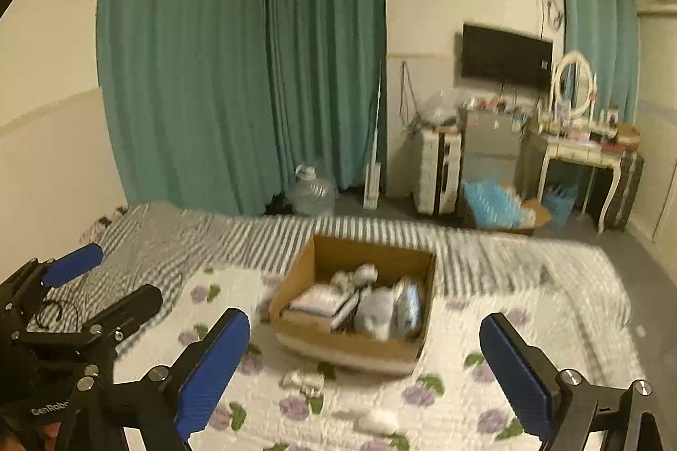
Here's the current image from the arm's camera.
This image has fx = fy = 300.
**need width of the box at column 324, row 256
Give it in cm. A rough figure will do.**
23 cm

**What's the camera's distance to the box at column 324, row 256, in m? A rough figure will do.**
0.54 m

